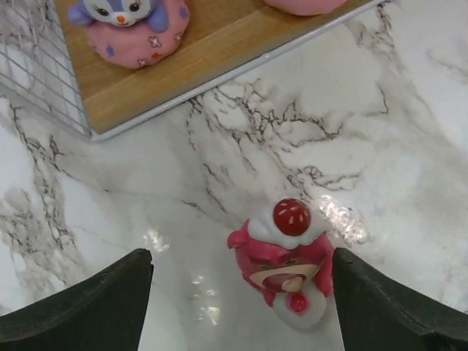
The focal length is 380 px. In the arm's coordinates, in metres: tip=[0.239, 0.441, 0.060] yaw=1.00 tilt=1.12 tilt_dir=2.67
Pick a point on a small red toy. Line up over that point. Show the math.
Small red toy: pixel (283, 248)
Spot straight below the gripper: (240, 259)
Gap right in the image ≈ 0.018 m
Gap up in the image ≈ 0.003 m
Image right, in the arm's axes = (cos(yaw), sin(yaw)) = (cos(1.00), sin(1.00)) = (0.540, 0.841)
Image up, in the arm's axes = (-sin(yaw), cos(yaw)) = (-0.841, 0.540)
Move = gap right · image right + gap up · image up = 0.018 · (0.540, 0.841) + 0.003 · (-0.841, 0.540) = (0.007, 0.017) m
Target = tip + move = (0.239, 0.441) + (0.007, 0.017) = (0.246, 0.458) m
Distance to move = √(0.007² + 0.017²) = 0.018 m
Lined up before the move (within 0.02 m)? 0.018 < 0.02, so yes
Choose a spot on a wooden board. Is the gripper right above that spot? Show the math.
Wooden board: pixel (235, 26)
Spot straight below the gripper: (240, 259)
Gap right in the image ≈ -0.008 m
Gap up in the image ≈ 0.128 m
Image right, in the arm's axes = (cos(yaw), sin(yaw)) = (cos(1.00), sin(1.00)) = (0.540, 0.841)
Image up, in the arm's axes = (-sin(yaw), cos(yaw)) = (-0.841, 0.540)
Move = gap right · image right + gap up · image up = -0.008 · (0.540, 0.841) + 0.128 · (-0.841, 0.540) = (-0.112, 0.062) m
Target = tip + move = (0.239, 0.441) + (-0.112, 0.062) = (0.127, 0.503) m
Distance to move = √((-0.112)² + 0.062²) = 0.128 m
Lined up (within 0.02 m)? 0.128 ≥ 0.02, so no
